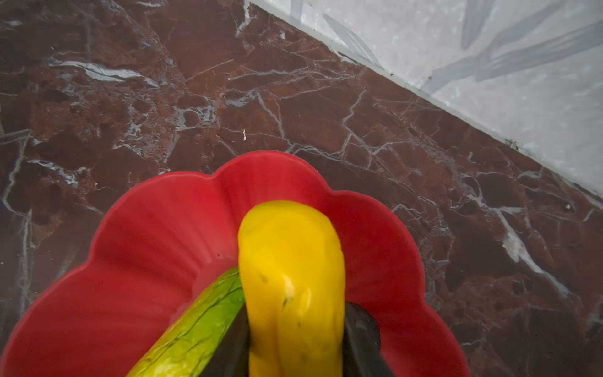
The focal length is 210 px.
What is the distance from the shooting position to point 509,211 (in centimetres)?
21.2

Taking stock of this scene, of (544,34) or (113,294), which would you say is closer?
(113,294)

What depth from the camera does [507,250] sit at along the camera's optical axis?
199 mm

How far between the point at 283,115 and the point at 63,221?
0.220m

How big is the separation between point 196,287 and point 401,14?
1.074 feet

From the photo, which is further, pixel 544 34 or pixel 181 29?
pixel 181 29

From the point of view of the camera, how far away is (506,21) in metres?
0.193

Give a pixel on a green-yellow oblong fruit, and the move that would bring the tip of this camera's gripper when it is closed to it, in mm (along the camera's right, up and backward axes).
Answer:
(195, 333), offset (-56, -29, -31)

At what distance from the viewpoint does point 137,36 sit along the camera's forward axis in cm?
25.6

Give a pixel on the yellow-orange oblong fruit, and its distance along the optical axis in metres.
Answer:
(290,261), 0.071 metres

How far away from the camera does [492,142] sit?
236 millimetres

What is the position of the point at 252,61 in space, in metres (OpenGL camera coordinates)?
(-0.049, 0.143, -0.254)

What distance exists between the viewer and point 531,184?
22.2 centimetres

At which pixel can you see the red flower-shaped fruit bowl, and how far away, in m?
(147, 244), 0.153 m

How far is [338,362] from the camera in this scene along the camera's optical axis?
67mm

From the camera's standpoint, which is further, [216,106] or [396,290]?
[216,106]

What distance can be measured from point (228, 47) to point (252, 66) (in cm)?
4.0

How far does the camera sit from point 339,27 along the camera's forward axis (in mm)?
281

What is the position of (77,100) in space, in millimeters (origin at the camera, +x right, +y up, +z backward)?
(-228, 89, -224)
